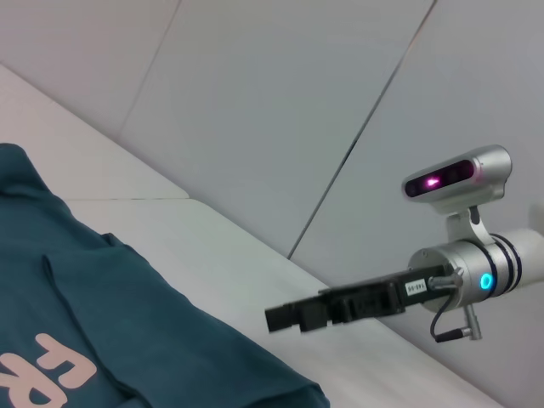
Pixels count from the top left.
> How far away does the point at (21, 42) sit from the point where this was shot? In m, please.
roughly 1.00 meters
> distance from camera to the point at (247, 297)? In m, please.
roughly 0.59 meters
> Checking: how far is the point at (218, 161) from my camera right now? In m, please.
roughly 0.87 meters
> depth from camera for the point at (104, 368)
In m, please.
roughly 0.35 meters
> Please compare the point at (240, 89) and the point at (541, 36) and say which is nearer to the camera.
the point at (541, 36)
